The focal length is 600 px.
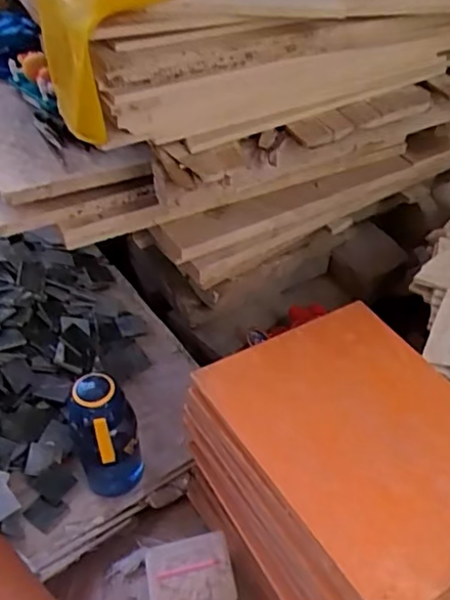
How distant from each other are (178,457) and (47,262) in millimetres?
460

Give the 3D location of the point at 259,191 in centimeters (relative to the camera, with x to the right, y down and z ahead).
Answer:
(5.7, -17.4, 98.2)

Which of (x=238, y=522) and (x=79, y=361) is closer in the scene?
(x=238, y=522)

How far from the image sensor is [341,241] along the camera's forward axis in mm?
1206

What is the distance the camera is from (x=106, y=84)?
25.75 inches

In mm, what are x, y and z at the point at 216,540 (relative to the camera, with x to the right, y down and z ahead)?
(-12, 322, 781)

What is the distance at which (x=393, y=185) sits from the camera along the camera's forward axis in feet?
3.496

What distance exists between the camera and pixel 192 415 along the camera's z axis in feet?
2.459

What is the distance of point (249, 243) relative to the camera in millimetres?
962

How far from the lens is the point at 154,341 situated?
1.127 meters

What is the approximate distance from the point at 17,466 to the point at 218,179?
0.536 m

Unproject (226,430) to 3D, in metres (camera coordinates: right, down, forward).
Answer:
(0.002, 0.147, 0.663)

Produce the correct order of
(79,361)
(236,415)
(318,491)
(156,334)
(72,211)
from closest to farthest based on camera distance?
1. (318,491)
2. (236,415)
3. (72,211)
4. (79,361)
5. (156,334)

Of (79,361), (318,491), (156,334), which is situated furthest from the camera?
(156,334)

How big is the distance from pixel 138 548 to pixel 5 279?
501mm

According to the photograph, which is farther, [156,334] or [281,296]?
[281,296]

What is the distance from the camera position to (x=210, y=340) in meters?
1.204

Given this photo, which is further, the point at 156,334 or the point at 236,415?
the point at 156,334

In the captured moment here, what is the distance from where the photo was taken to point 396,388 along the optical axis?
71.7cm

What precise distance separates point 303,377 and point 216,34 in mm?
402

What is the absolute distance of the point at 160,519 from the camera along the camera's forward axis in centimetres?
93.7

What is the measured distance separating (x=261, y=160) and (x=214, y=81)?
12.6 cm

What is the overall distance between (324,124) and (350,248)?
450 mm
